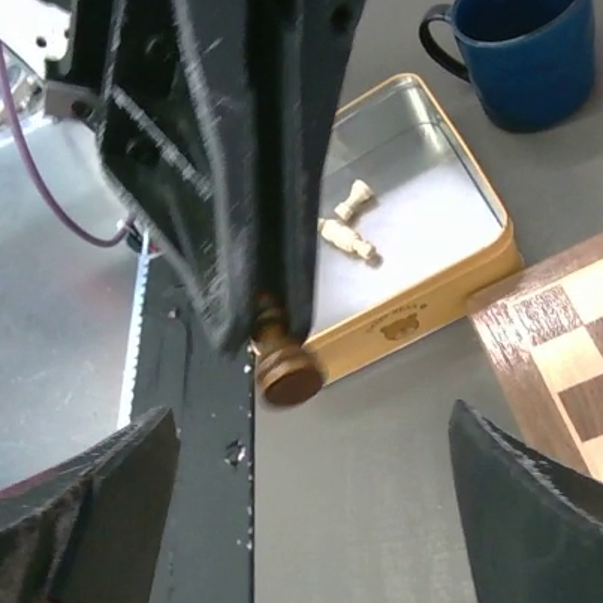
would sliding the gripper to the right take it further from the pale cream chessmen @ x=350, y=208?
Nope.
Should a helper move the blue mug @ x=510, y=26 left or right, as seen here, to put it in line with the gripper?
left
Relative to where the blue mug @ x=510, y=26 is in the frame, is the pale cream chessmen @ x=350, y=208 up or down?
down
